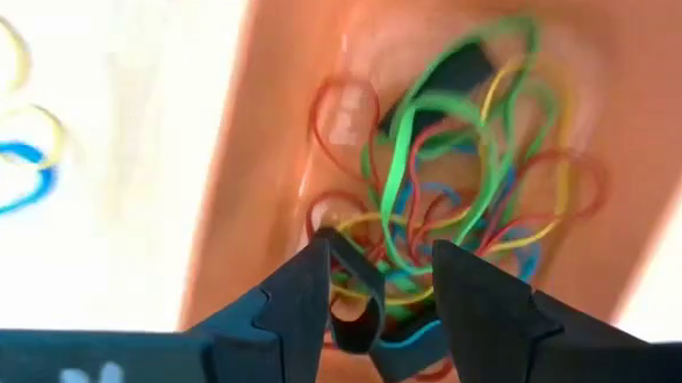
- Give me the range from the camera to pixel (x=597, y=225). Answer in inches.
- 5.9 inches
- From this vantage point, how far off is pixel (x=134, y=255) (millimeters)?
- 193 millimeters
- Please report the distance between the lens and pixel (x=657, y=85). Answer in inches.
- 6.2 inches
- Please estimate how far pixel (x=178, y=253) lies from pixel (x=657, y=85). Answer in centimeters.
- 23.1 centimeters
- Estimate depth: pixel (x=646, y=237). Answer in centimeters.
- 13.7 centimeters
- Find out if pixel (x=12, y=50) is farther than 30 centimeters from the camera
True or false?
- false
